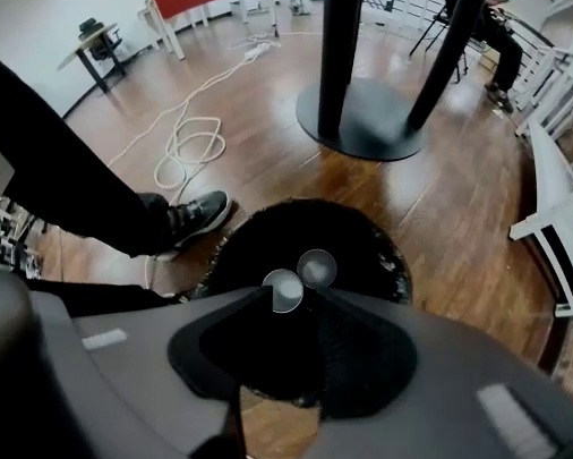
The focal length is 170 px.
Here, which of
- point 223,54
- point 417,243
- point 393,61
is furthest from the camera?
point 223,54

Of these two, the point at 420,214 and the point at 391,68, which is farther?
the point at 391,68

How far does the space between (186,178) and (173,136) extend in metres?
0.280

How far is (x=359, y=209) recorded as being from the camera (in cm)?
44.7

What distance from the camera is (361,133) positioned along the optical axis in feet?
1.699

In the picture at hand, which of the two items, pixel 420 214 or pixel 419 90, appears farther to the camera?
pixel 419 90

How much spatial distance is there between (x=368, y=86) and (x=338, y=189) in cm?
63.4

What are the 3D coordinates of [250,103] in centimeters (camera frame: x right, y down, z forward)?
(-16.4, -54.1, 62.4)

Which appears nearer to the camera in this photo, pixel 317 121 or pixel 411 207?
pixel 411 207

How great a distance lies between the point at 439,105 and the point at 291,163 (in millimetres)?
870

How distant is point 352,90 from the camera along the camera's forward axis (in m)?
0.601

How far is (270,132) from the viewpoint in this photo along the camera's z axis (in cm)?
55.9

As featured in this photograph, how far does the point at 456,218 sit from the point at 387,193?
10.04 inches

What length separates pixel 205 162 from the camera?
1.789ft

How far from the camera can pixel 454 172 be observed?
0.443 metres

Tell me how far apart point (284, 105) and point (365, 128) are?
33.9 cm

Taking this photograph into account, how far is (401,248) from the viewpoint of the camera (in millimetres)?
404

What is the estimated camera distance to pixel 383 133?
1.673 ft

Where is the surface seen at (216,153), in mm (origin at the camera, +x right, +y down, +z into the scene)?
(-251, -263, 552)

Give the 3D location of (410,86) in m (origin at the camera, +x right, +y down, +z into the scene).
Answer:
(0.669, -0.751, 0.601)

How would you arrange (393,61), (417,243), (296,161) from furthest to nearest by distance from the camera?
(393,61) → (296,161) → (417,243)

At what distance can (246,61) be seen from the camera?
2.600ft

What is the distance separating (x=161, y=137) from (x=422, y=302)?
113.4 centimetres
